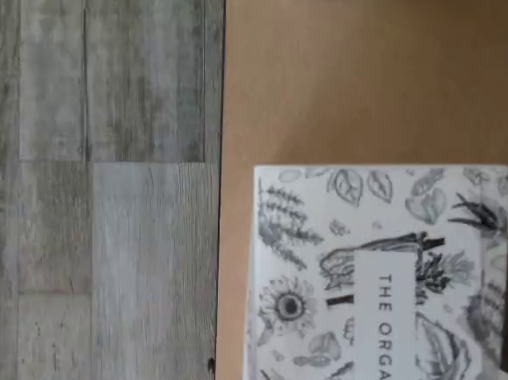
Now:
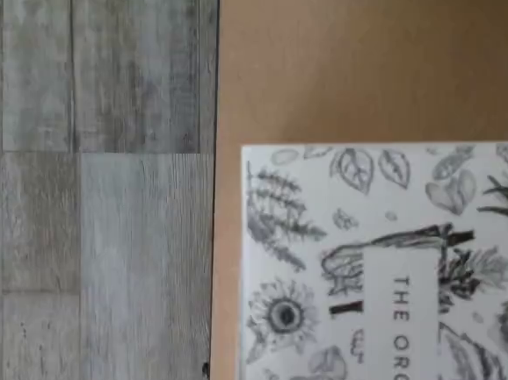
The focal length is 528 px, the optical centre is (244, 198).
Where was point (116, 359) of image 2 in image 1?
[125, 356]
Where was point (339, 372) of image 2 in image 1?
[334, 353]
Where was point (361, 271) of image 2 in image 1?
[352, 270]
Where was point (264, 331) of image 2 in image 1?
[272, 319]
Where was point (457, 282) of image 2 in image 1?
[431, 279]
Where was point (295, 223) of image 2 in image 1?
[298, 230]
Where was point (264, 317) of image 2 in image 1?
[272, 307]
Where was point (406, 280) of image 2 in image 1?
[389, 277]
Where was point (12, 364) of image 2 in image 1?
[27, 361]
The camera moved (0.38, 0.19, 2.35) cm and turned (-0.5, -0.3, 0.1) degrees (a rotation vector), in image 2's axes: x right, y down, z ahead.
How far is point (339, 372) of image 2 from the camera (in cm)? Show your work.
In image 1: (334, 353)
Lens distortion: small
With the camera's turn undone = (334, 353) rotated by (0.5, 0.3, -0.1) degrees = (337, 348)
Shift in y = 348 − 372 = -24 px
Pixels from centre = 348 − 198 = 150 px
Depth = (focal length × move down − pixels from centre × move ahead) / shift = (528 × 0.19 − 150 × 2.35) / (-24) = (100.32 − 352.5) / (-24) = -252.18 / (-24) = 10.5 cm
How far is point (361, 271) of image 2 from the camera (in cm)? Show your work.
In image 1: (352, 270)
Lens distortion: small
With the camera's turn undone = (352, 270) rotated by (0.5, 0.3, -0.1) degrees = (355, 265)
Shift in x = 355 − 361 = -6 px, too small to triangulate
Estimated depth ≈ 10.7 cm
